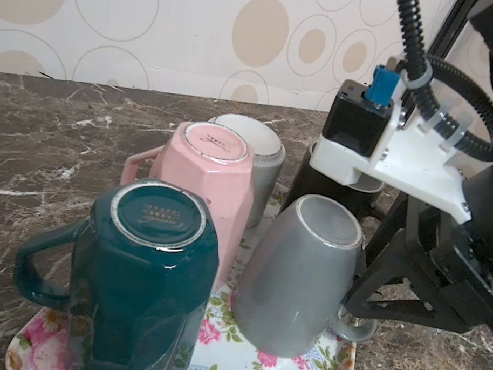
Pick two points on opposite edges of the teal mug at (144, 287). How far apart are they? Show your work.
Actual size: about 9.4 cm
Edges: (69, 333), (217, 243)
Size in pixels = sqrt((217 - 69)^2 + (333 - 243)^2) = 173 px
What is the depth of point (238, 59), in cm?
61.0
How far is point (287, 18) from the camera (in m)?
0.607
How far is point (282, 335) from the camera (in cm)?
27.0
